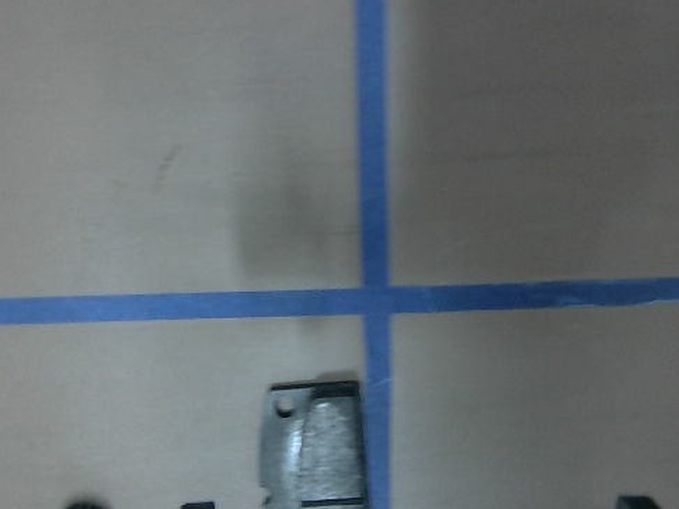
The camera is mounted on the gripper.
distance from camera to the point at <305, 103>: 21.8 cm.
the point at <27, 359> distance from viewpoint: 24.5 cm.
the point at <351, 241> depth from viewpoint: 22.9 cm.
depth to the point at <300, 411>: 24.1 cm.
